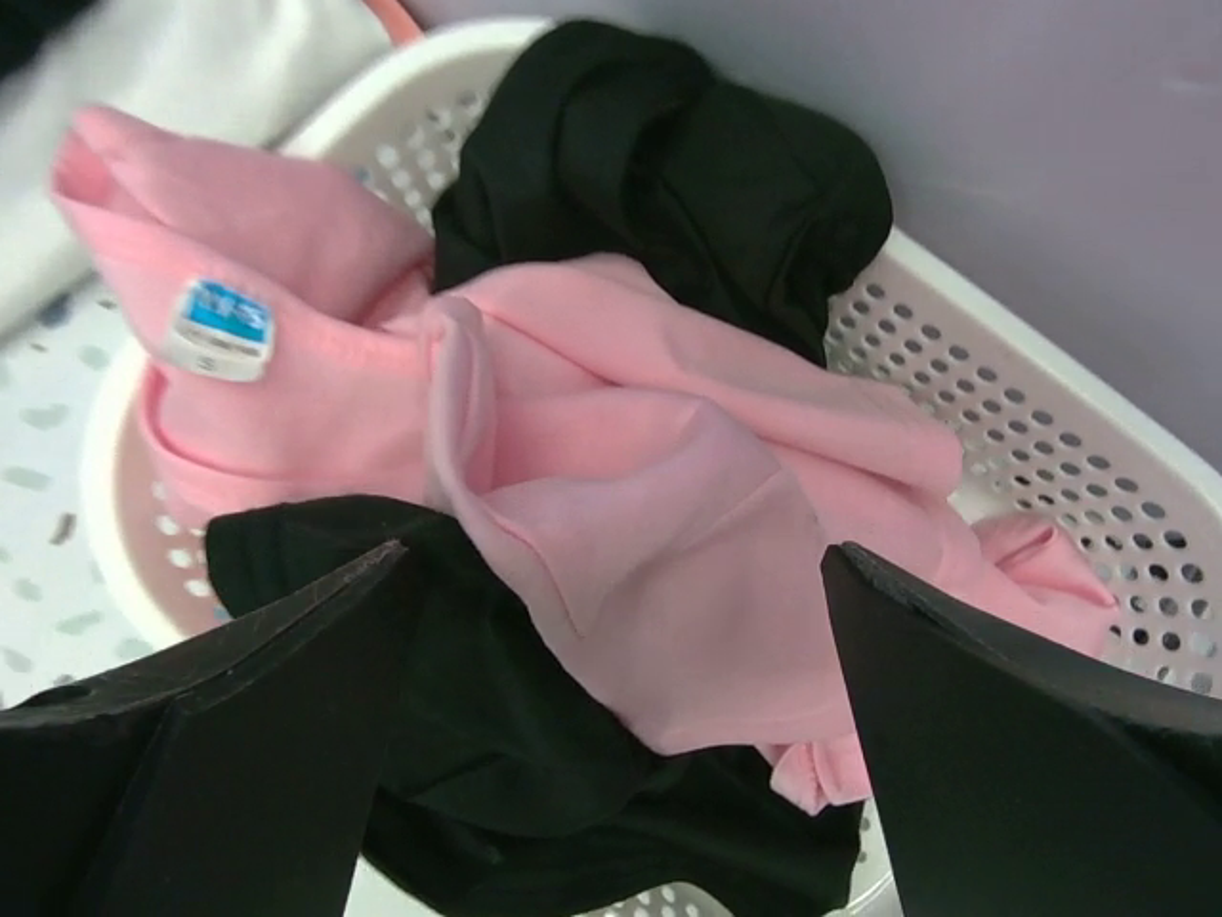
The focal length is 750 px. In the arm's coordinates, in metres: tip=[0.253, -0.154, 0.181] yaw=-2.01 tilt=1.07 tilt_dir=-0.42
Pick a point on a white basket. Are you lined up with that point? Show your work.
White basket: pixel (1058, 447)
Going straight down, the gripper lands at: (624, 568)
Offset right in the image ~ 0.146 m
Offset up in the image ~ 0.044 m
Image right, in the arm's axes = (cos(yaw), sin(yaw)) = (cos(-2.01), sin(-2.01)) = (-0.425, -0.905)
Image up, in the arm's axes = (-sin(yaw), cos(yaw)) = (0.905, -0.425)
Move = offset right * image right + offset up * image up = 0.146 * (-0.425, -0.905) + 0.044 * (0.905, -0.425) = (-0.022, -0.151) m
New position = tip + move = (0.253, -0.154) + (-0.022, -0.151) = (0.231, -0.305) m
Length of the move = sqrt((-0.022)**2 + (-0.151)**2) = 0.153 m
Lined up (within 0.02 m)? 0.153 >= 0.02, so no
